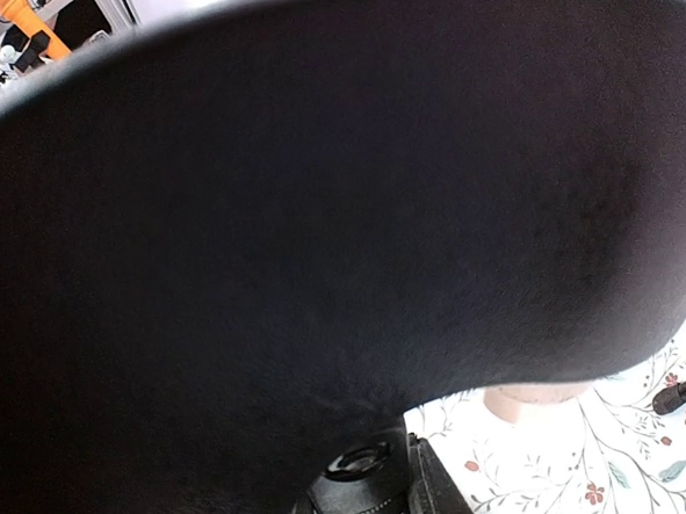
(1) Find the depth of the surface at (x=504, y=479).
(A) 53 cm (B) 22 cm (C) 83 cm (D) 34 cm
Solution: (B) 22 cm
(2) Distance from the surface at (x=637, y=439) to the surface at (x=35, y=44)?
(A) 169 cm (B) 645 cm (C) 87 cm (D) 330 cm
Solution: (C) 87 cm
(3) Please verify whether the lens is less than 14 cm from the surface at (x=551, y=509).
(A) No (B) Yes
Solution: (A) No
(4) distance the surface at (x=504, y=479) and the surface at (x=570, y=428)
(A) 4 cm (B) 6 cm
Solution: (B) 6 cm
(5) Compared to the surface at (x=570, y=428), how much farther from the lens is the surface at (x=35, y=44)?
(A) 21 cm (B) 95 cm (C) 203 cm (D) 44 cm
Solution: (A) 21 cm
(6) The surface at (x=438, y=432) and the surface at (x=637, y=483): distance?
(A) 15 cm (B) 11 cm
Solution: (A) 15 cm
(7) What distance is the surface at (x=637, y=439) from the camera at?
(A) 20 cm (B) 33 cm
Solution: (A) 20 cm
